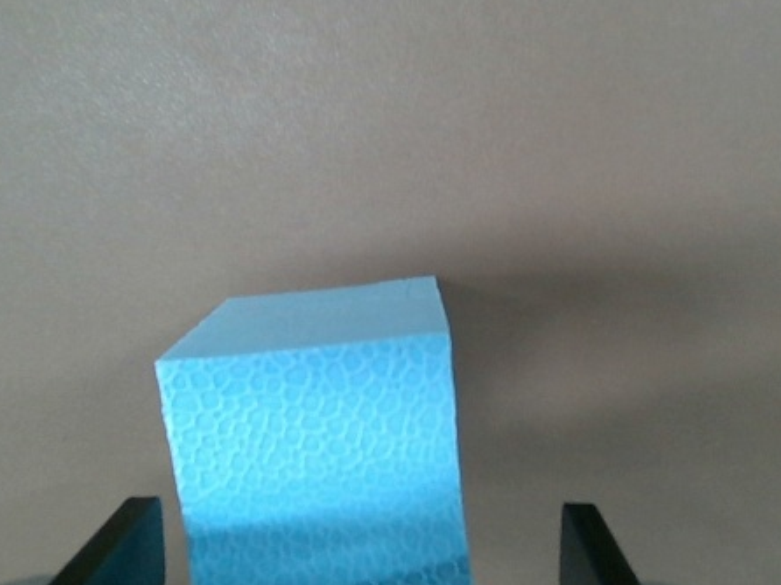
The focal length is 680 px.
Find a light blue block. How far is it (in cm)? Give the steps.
Position in the image: (309, 401)
Endpoints: (174, 468), (456, 437)
Size in the image = sqrt((456 - 174)**2 + (468 - 437)**2) = 284 px
Physical size ~ 5.5 cm
Distance = focal length * physical size / size in the image = 680 * 5.5 / 284 = 13.2 cm
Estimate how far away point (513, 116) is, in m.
0.186
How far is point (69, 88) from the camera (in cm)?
18.2
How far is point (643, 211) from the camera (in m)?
0.191
